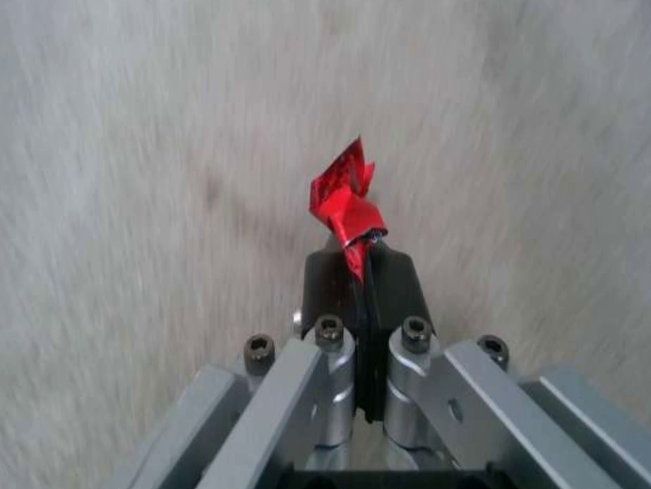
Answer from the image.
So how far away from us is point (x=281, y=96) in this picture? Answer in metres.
0.157 metres

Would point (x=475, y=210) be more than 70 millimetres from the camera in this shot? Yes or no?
yes

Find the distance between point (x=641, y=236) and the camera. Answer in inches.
6.6 inches

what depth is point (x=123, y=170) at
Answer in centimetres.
14.0 centimetres

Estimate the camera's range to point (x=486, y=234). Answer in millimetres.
156 millimetres

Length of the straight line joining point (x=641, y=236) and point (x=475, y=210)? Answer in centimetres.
8.6 centimetres

